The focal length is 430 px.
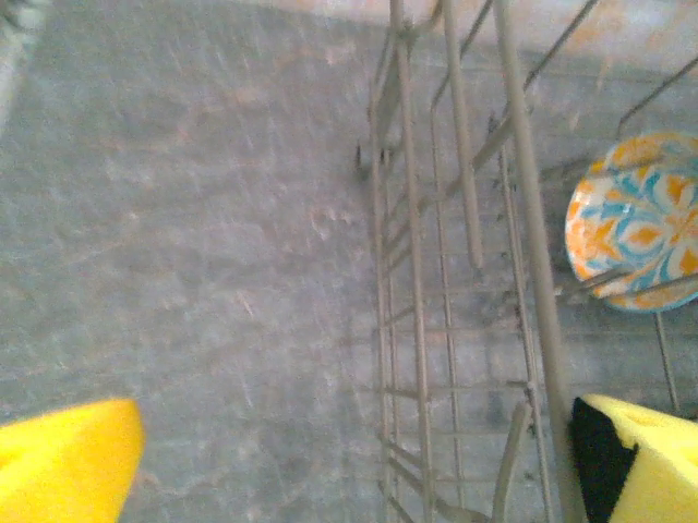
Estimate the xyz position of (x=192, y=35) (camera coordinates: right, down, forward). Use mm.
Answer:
(-140, -211, 395)

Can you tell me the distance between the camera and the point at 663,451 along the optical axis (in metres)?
0.066

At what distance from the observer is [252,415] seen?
31.2cm

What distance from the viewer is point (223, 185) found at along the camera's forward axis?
0.358m

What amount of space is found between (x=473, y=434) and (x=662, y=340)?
186 millimetres

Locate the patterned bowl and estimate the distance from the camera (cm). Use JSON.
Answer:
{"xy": [638, 223], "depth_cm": 32.8}

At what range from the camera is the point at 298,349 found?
32.9 cm

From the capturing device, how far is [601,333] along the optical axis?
1.171ft

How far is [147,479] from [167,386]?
0.207 feet

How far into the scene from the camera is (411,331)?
341 mm

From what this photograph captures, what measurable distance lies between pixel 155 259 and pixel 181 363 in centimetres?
8.4

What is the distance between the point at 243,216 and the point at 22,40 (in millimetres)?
266

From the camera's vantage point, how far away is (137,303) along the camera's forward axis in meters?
0.325

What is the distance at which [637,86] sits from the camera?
43.4 centimetres

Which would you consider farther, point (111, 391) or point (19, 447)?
point (111, 391)

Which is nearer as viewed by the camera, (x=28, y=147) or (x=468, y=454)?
(x=468, y=454)

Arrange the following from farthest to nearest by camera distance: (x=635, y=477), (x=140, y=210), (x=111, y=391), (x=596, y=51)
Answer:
(x=596, y=51), (x=140, y=210), (x=111, y=391), (x=635, y=477)

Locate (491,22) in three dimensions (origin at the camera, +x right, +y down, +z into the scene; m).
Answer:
(0.148, -0.241, 0.426)
